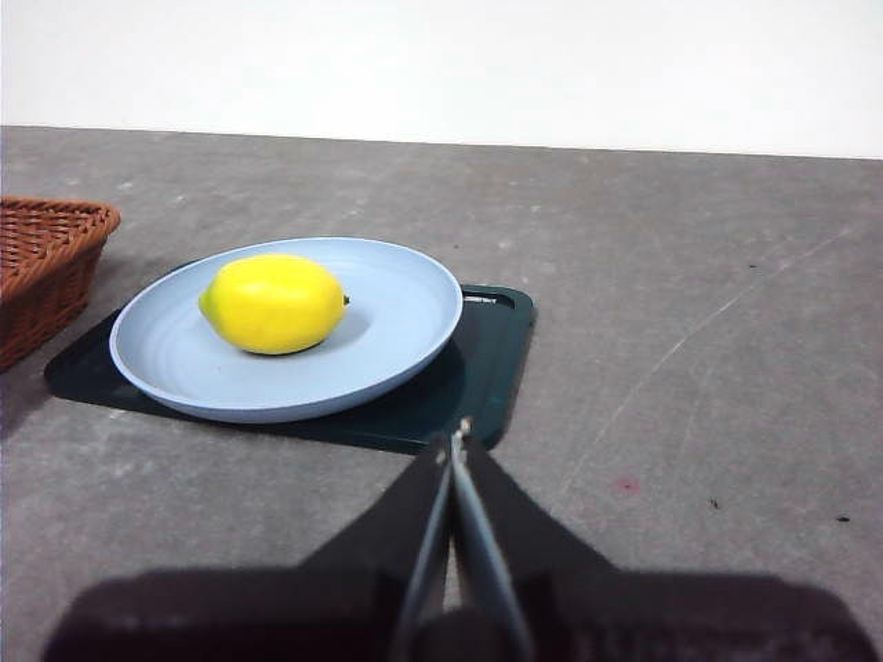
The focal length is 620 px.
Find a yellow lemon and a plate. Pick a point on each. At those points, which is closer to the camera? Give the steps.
Yellow lemon: at (271, 304), depth ≈ 33.3 cm
Plate: at (400, 320), depth ≈ 38.7 cm
Compare the depths: 33.3 < 38.7
Closer: yellow lemon
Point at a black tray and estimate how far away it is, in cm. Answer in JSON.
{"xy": [471, 379], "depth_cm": 34.7}
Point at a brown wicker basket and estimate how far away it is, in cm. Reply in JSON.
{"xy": [47, 297], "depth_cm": 37.1}
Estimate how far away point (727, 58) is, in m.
0.65
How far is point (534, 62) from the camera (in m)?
0.69
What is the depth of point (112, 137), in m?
0.80
